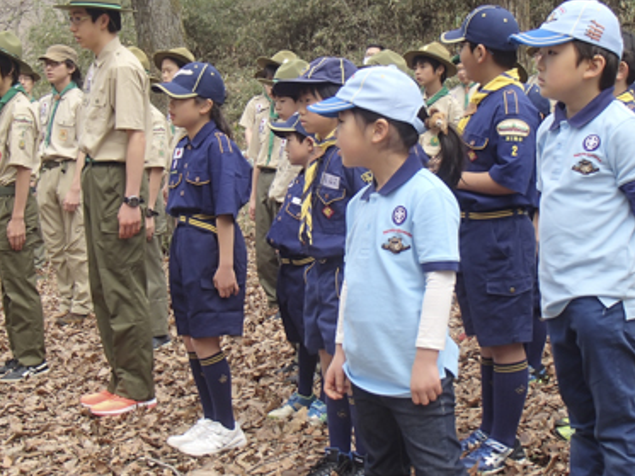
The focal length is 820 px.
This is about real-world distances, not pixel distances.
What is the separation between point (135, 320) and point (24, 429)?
111 centimetres

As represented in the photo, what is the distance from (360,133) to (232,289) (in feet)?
6.50

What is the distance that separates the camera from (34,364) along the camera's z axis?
6.92 metres

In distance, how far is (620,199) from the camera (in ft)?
10.0

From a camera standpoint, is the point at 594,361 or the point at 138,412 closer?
the point at 594,361

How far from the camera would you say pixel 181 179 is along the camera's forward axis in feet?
16.0

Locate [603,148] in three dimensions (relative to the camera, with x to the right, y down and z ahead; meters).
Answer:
(1.08, -0.34, 3.05)

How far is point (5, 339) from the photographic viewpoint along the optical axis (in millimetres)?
8056

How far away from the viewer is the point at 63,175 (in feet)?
28.1

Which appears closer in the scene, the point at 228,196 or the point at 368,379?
the point at 368,379

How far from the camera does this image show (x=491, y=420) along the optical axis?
14.5 feet

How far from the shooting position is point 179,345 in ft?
24.3

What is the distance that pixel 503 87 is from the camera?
13.7 ft

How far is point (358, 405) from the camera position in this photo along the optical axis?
3.12 m

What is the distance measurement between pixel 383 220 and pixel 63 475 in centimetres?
293

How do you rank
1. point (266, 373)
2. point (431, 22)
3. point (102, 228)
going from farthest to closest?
point (431, 22) > point (266, 373) > point (102, 228)

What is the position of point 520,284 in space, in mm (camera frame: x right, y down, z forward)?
(1024, 235, 4106)

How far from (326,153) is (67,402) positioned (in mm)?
3172

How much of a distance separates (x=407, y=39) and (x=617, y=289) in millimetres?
18310

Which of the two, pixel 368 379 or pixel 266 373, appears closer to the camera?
pixel 368 379

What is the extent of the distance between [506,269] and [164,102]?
282 inches

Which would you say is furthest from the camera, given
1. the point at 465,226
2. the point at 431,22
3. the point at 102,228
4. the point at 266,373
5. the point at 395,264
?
the point at 431,22

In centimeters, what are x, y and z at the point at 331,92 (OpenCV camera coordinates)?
(8, -82, 456)
